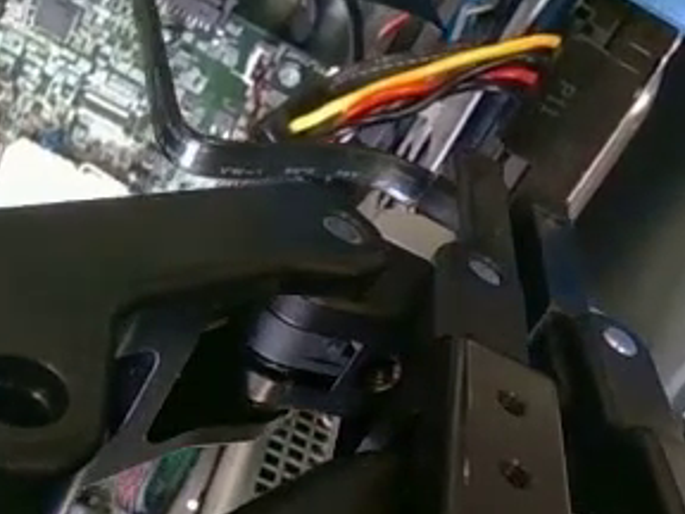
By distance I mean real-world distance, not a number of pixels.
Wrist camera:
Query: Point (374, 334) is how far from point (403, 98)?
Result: The real-world distance between point (403, 98) and point (374, 334) is approximately 63 mm.
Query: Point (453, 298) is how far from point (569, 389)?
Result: The real-world distance between point (569, 389) and point (453, 298) is approximately 19 mm.
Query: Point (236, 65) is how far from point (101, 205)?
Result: The real-world distance between point (101, 205) and point (236, 65) is approximately 219 mm.
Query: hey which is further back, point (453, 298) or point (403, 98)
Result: Between point (453, 298) and point (403, 98), the object deeper in the scene is point (403, 98).
